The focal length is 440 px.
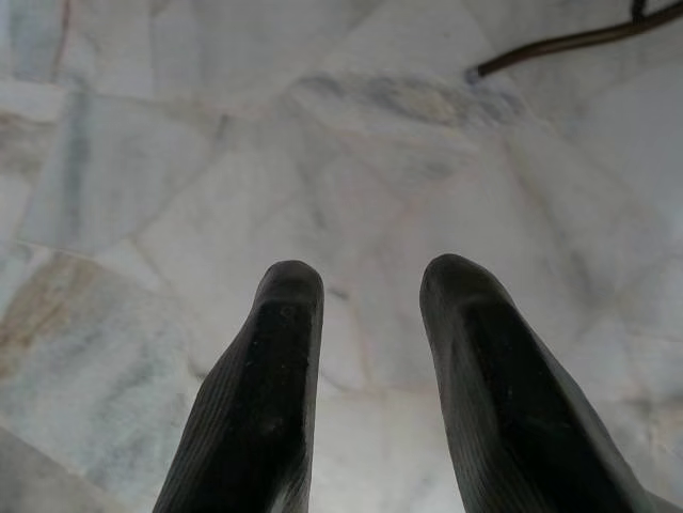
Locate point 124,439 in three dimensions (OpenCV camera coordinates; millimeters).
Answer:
(-357, 297, 696)

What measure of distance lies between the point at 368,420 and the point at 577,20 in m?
0.765

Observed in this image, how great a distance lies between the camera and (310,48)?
80.1 centimetres

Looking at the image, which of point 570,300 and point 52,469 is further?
point 52,469

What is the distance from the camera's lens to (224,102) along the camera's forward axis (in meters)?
0.806

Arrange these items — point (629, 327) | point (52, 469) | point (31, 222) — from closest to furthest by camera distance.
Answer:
1. point (629, 327)
2. point (52, 469)
3. point (31, 222)

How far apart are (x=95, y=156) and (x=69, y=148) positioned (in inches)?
2.37

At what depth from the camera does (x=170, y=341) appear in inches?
28.23

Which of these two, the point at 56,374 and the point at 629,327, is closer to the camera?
the point at 629,327

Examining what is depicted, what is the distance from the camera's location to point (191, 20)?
33.23 inches

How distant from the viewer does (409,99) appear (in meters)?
0.745

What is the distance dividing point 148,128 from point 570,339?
0.808 m

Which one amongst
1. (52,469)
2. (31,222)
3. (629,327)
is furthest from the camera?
(31,222)

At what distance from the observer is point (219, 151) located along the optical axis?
2.595 ft

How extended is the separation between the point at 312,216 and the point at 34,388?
1.864ft

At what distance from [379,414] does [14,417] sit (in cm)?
63.3

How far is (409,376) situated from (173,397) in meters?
0.377

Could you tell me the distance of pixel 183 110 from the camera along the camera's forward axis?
81.5cm

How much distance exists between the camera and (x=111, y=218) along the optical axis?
2.620 feet

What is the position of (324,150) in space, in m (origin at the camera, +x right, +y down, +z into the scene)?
(-0.035, -0.182, 0.753)

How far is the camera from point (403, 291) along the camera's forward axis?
67.4 cm

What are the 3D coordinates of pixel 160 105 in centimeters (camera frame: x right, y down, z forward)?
(-35.2, -28.5, 82.4)
